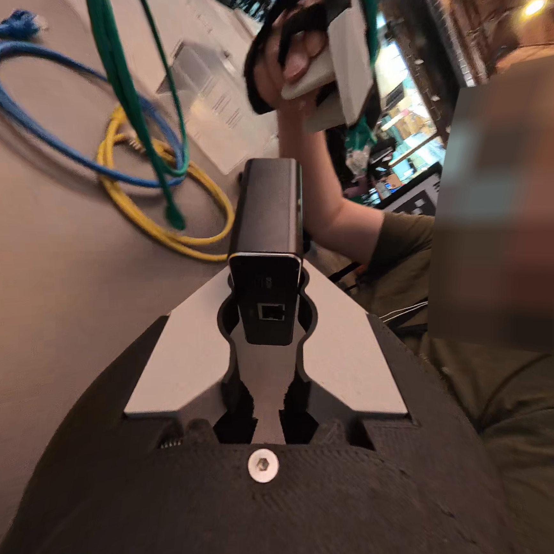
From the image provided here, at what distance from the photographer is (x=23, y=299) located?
0.457ft

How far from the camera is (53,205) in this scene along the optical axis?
17.9cm

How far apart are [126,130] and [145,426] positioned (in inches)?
12.56

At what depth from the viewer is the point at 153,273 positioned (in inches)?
8.41

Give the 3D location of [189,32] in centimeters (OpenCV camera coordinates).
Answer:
(-10.0, -27.5, 30.1)

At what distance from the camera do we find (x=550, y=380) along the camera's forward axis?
0.982ft

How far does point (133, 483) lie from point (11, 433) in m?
0.120

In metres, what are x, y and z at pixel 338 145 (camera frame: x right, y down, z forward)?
(0.461, -0.994, 2.020)

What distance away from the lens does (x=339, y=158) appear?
6.718ft

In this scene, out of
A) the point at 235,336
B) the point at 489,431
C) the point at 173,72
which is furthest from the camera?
the point at 173,72

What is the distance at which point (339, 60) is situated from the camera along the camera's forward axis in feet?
0.512

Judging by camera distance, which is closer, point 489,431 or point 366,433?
point 366,433

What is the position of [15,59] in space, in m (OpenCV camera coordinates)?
(-0.216, -0.178, 0.214)

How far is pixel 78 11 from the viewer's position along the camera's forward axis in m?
0.310

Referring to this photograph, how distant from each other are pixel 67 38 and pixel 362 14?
0.305 meters

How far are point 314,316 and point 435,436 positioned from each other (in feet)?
0.156

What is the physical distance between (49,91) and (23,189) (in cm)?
12.0

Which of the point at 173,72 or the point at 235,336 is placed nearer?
the point at 235,336

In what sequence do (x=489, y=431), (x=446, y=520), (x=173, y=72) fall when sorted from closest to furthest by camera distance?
1. (x=446, y=520)
2. (x=489, y=431)
3. (x=173, y=72)

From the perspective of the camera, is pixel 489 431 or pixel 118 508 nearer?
pixel 118 508

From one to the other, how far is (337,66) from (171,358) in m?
0.181

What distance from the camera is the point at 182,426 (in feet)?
0.203

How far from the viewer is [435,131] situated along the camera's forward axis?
5.065 metres
